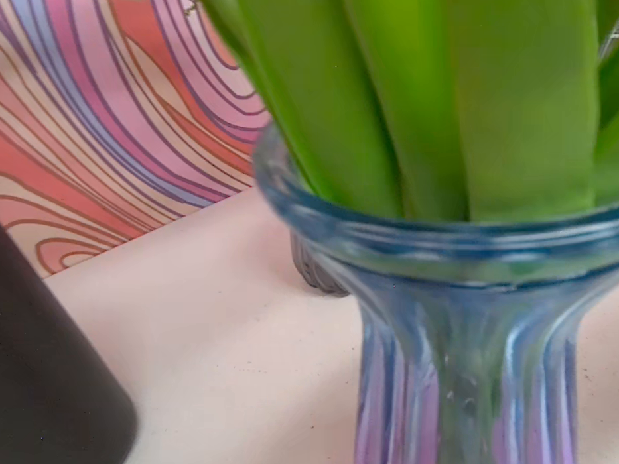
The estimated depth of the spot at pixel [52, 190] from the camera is 535mm.
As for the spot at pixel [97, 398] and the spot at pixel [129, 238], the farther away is the spot at pixel [129, 238].
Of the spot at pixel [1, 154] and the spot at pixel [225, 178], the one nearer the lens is the spot at pixel [1, 154].
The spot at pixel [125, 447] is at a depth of 300mm.
